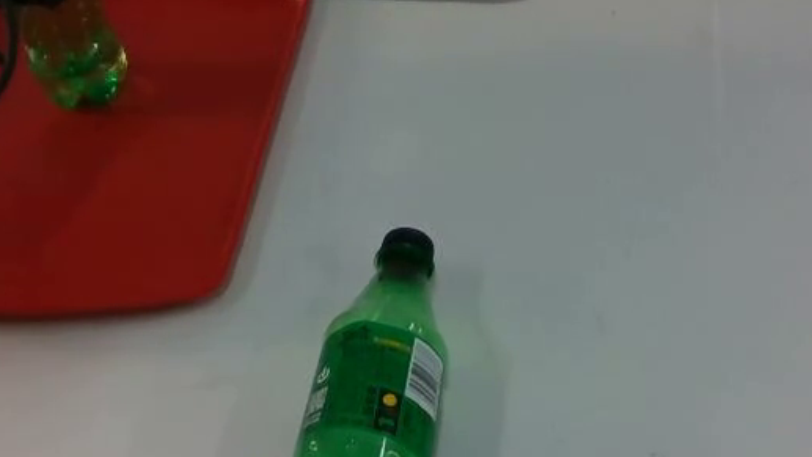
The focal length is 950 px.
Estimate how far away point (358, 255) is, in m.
0.56
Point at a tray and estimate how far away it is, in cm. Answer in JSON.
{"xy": [91, 198], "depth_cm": 59.5}
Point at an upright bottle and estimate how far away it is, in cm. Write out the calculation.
Position in the image: (71, 55)
Edges: (27, 59), (110, 25)
Apparent span = √((110 − 27)² + (59 − 25)²) = 90 px
Actual span ≈ 5.8 cm
Distance from the camera = focal length × actual span ÷ apparent span = 950 × 5.8 ÷ 90 = 61.2 cm
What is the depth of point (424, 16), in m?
0.71
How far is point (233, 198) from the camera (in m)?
0.59
